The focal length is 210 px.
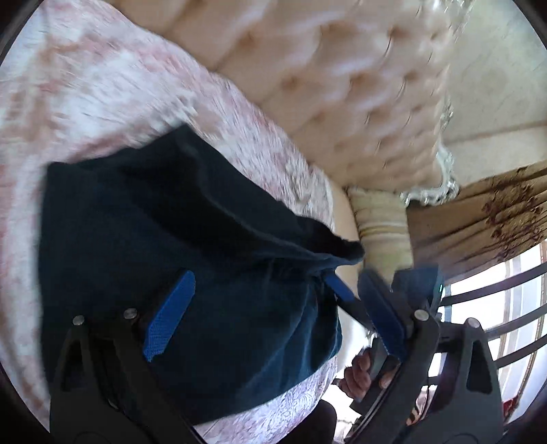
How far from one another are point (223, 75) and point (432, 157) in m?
0.801

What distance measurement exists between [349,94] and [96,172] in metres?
0.480

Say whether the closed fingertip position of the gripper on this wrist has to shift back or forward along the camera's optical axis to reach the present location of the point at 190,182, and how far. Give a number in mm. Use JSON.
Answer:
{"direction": "forward", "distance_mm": 31}

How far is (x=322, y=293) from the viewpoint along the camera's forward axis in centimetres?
29.0

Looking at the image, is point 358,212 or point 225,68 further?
point 358,212

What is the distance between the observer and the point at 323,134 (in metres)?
0.524

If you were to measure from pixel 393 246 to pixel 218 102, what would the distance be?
735mm

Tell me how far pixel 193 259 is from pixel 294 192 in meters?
0.248

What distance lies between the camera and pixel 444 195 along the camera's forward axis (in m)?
0.853

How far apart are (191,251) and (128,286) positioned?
0.064 metres

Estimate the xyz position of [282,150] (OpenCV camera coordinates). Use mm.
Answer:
(15, -126, 388)

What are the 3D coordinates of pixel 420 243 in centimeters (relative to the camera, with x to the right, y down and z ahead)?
(75.7, 14.2, 88.9)

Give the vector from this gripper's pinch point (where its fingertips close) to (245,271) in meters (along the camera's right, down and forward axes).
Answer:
(-0.027, 0.019, 0.068)

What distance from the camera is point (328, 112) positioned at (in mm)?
451

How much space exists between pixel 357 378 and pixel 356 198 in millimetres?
678

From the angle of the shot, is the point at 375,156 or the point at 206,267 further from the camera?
the point at 375,156

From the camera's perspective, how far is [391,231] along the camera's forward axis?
2.351 ft

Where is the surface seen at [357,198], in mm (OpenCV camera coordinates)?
(327, -67, 783)

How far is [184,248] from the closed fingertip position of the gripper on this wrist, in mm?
76

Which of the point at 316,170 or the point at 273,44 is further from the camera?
the point at 316,170

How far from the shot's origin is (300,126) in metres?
0.493

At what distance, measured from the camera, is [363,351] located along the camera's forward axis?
9.32 inches

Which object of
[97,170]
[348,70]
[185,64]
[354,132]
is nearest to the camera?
[97,170]

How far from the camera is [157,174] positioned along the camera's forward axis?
0.149 meters

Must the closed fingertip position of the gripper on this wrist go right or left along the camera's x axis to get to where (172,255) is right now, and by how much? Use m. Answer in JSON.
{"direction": "left", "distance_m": 0.076}

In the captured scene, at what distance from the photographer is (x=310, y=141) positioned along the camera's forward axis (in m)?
0.546

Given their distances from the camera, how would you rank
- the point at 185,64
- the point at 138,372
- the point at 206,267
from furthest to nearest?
1. the point at 185,64
2. the point at 206,267
3. the point at 138,372
